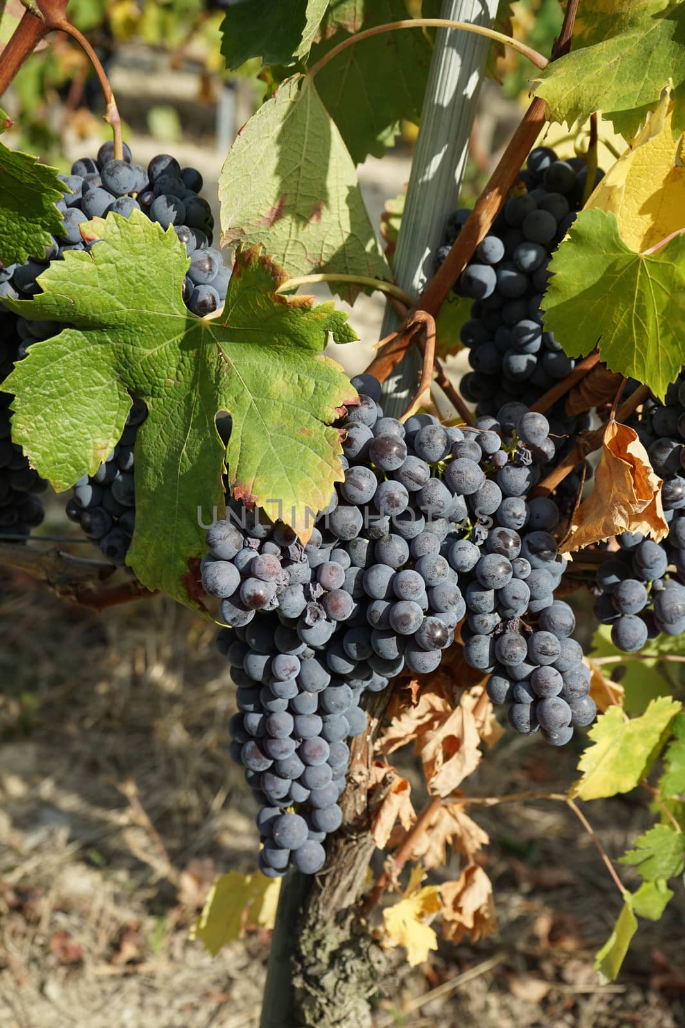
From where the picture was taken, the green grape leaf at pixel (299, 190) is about 63.5 cm away.
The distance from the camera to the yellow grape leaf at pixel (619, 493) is 57.0 cm.
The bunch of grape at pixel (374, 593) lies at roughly 57.6 cm from the camera.
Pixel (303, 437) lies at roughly 55.7 cm from the camera.
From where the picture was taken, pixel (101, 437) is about 59.5 cm away.
